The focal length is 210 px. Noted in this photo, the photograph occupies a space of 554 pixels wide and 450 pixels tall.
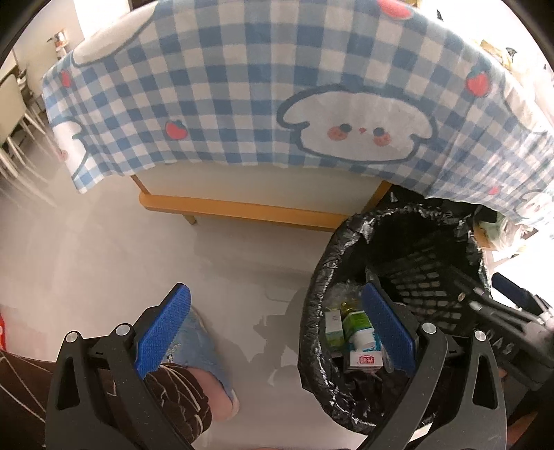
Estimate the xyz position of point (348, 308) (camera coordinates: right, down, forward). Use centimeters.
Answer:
(13.7, 15.1, 36.1)

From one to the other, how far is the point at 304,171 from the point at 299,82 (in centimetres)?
13.6

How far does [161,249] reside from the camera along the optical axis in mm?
482

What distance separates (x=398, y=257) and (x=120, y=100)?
1.381ft

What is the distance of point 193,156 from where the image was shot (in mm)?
194

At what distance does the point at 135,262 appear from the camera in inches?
18.37

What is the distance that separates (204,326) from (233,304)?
0.08m

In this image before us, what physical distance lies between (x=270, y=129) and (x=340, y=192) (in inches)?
5.97

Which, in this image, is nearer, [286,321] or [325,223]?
[325,223]

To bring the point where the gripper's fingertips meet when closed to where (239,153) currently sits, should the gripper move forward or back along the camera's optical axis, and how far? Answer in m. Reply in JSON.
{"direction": "forward", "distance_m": 0.054}

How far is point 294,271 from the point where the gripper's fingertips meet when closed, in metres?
0.34

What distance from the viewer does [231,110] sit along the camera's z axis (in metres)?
0.14

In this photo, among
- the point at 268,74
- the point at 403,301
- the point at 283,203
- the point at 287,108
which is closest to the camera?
the point at 268,74

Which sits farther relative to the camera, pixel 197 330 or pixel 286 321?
pixel 286 321

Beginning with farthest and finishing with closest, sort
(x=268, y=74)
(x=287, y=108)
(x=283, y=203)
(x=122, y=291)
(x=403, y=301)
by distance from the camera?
(x=122, y=291), (x=403, y=301), (x=283, y=203), (x=287, y=108), (x=268, y=74)

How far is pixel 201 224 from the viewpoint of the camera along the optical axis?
50.7cm

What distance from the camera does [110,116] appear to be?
134mm

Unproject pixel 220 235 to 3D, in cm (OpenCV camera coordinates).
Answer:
(-13.1, 2.0, 49.7)

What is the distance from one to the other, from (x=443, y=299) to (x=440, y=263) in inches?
2.59

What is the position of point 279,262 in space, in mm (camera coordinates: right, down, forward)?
(10, 78, 474)

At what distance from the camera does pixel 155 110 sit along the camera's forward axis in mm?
139

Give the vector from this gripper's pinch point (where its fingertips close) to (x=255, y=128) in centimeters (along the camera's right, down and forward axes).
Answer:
(-1.6, -11.4, 2.6)

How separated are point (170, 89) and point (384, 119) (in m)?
0.16

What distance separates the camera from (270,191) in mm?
294

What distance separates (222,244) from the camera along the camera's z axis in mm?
488

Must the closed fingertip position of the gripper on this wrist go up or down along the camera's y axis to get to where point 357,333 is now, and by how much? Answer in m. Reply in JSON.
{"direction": "down", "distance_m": 0.146}

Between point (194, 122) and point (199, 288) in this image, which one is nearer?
point (194, 122)
